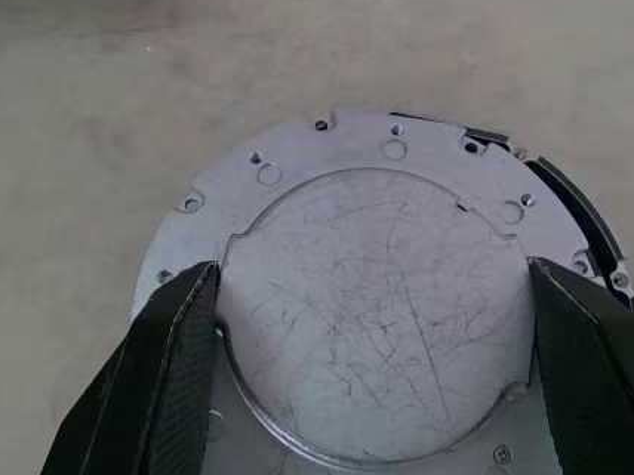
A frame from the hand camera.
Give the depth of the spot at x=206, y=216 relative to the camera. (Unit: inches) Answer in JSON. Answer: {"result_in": 4.4}
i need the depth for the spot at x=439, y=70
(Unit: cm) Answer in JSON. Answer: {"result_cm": 16.6}
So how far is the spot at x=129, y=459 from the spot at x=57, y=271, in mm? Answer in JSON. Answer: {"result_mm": 99}
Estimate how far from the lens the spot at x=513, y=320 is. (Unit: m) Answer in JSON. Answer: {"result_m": 0.099}
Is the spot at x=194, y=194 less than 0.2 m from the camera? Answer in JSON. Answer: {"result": true}
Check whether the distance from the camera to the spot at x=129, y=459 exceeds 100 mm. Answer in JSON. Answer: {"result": false}
